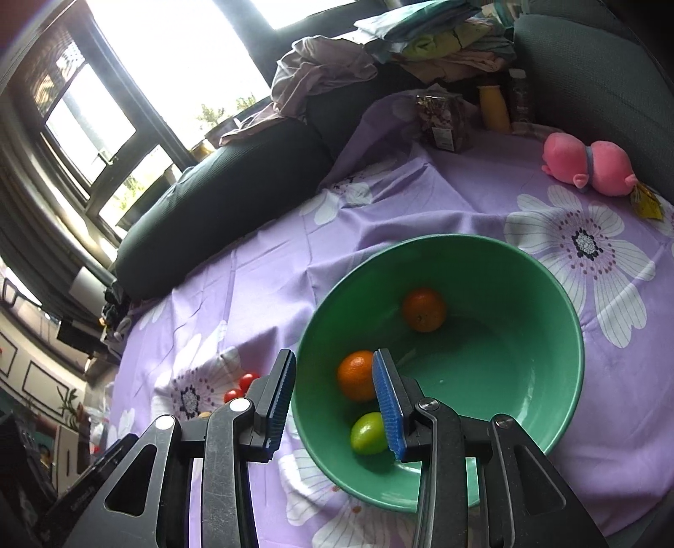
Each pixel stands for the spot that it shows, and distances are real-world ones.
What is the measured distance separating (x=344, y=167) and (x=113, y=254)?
4.572ft

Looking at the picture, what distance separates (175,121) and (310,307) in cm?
127.5

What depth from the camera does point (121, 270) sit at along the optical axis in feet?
2.046

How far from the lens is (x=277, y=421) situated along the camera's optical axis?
7.6cm

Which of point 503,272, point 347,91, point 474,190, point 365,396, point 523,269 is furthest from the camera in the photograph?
point 347,91

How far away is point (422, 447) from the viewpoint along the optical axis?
0.210ft

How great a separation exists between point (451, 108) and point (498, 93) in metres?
0.173

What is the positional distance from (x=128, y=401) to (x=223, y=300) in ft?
1.159

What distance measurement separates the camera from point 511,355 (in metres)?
0.177

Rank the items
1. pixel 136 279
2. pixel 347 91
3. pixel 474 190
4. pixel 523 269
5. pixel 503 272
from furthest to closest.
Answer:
pixel 136 279, pixel 347 91, pixel 474 190, pixel 503 272, pixel 523 269

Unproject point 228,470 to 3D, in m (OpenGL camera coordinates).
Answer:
(-0.027, -0.045, -0.049)

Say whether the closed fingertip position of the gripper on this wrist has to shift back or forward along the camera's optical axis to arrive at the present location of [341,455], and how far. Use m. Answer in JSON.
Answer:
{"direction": "forward", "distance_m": 0.028}

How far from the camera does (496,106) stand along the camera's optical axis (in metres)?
0.385

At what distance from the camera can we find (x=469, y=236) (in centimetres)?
18.7

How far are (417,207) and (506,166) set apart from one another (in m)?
0.197

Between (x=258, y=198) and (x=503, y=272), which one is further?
(x=258, y=198)

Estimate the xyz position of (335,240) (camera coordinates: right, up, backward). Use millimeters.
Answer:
(-1, 75, -393)

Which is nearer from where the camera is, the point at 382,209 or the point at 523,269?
the point at 523,269

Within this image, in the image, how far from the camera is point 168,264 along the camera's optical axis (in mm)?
609

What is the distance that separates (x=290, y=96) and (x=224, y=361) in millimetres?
541

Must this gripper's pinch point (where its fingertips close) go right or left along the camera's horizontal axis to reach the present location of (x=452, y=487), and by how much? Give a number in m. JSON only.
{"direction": "right", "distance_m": 0.026}

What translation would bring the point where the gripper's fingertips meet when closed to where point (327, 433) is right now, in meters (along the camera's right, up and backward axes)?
(-0.007, -0.069, -0.041)

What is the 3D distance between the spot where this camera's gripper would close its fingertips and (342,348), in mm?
99

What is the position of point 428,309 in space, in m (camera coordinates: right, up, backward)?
(0.081, -0.017, -0.218)

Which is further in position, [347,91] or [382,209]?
[347,91]

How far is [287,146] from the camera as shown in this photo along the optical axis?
51.5 cm

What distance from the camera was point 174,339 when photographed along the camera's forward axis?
0.418 meters
